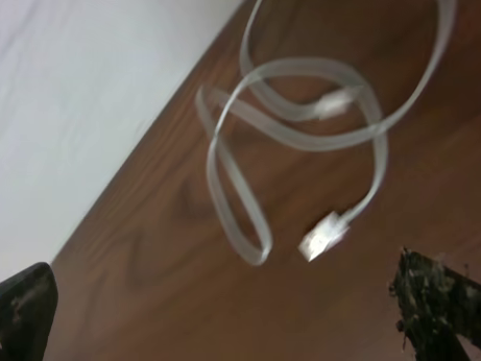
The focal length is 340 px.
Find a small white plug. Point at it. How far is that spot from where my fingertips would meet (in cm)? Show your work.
Where the fingertips would meet: at (215, 296), depth ≈ 9.5 cm
Small white plug: at (325, 236), depth ≈ 20.6 cm
Ahead = object depth - fingertip depth = 20.6 - 9.5 = 11.1 cm
Right of the fingertips ≈ 6.7 cm
Down from the fingertips ≈ 0.4 cm
Straight-line distance = sqrt(ahead^2 + right^2 + down^2) = sqrt(11.1^2 + 6.7^2 + 0.4^2) = 13.0 cm
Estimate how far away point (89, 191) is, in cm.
34.3
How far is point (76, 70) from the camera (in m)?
0.227
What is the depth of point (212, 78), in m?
0.263
